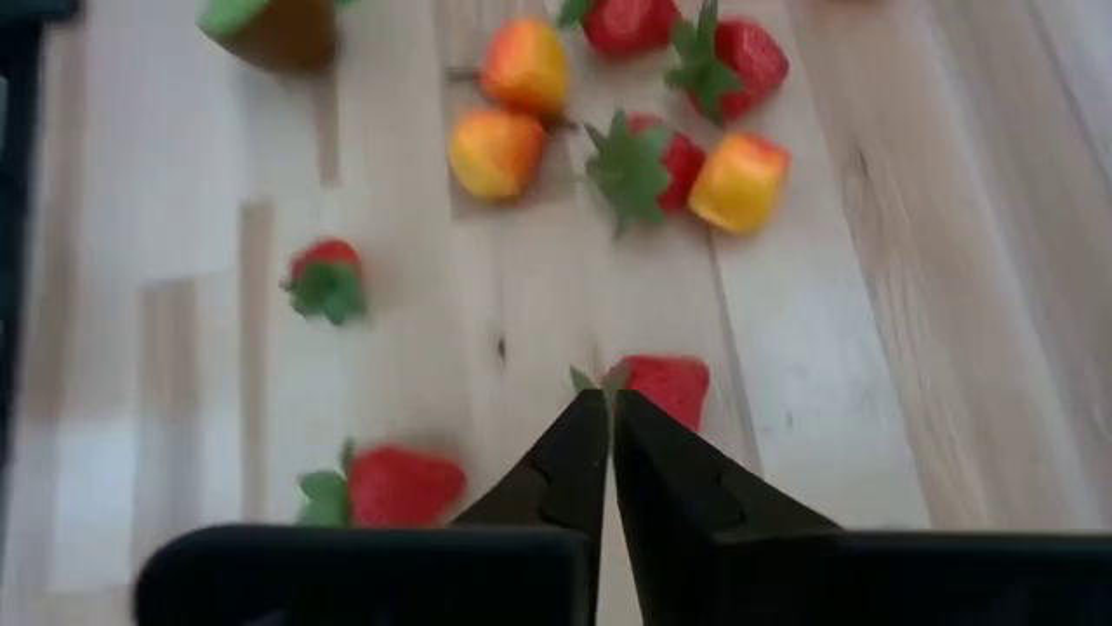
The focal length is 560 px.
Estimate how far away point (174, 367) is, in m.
0.213
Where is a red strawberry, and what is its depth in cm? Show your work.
Location: (322, 284)
Endpoints: (319, 241), (327, 318)
Size in the image = √((327 - 319)² + (318 - 241)²) = 77 px
Physical size ≈ 2.7 cm
Depth = focal length × physical size / size in the image = 560 × 2.7 / 77 = 19.6 cm
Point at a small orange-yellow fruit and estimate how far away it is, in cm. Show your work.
Location: (496, 145)
Endpoints: (450, 149), (538, 161)
Size in the image = √((538 - 450)² + (161 - 149)²) = 89 px
Physical size ≈ 3.0 cm
Depth = focal length × physical size / size in the image = 560 × 3.0 / 89 = 18.9 cm
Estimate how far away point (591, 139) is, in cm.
19.1
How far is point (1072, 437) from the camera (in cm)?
16.2
